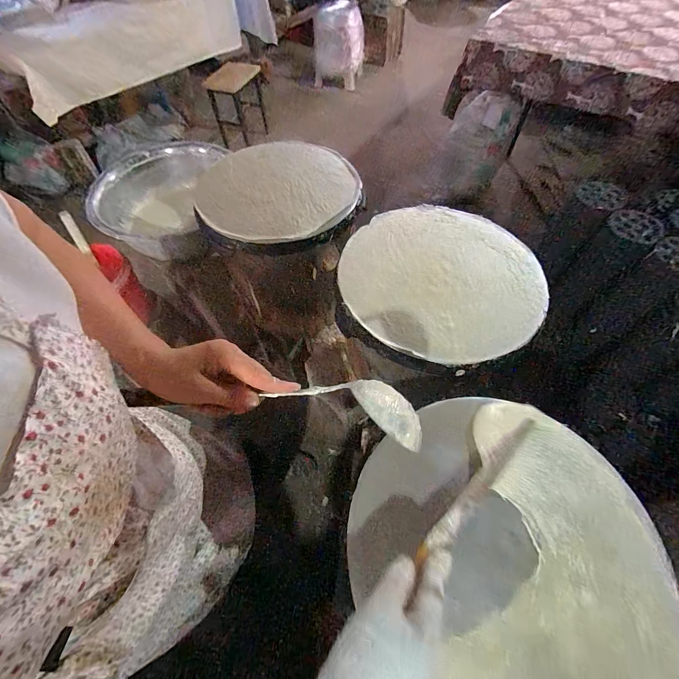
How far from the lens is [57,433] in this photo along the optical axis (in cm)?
21.4

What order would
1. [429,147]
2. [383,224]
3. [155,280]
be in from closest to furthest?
[383,224] → [155,280] → [429,147]

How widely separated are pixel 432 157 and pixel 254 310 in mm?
1955

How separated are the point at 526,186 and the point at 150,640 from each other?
2.542 m

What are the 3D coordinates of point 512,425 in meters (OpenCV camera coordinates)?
(0.245, 0.122, 0.479)

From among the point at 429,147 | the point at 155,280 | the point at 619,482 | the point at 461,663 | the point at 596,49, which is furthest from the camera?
the point at 429,147

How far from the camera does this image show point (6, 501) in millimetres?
180

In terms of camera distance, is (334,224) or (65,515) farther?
(334,224)

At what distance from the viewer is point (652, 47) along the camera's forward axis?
1.280 m

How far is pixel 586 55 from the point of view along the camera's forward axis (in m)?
1.226

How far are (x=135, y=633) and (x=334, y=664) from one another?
291mm

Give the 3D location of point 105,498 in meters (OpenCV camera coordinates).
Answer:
(-0.172, 0.117, 0.249)

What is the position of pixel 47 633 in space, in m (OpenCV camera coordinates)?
(-0.167, 0.168, 0.194)

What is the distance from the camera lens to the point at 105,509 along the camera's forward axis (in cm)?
25.1

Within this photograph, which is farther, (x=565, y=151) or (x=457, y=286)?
(x=565, y=151)

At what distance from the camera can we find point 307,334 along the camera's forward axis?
40.95 inches

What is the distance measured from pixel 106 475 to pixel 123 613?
11.18 inches

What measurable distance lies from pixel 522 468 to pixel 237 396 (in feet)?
1.260

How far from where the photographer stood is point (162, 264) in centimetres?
109.5

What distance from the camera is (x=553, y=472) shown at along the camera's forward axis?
0.454 meters

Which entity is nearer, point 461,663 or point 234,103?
point 461,663

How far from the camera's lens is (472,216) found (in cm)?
73.0

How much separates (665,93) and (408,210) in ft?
3.815
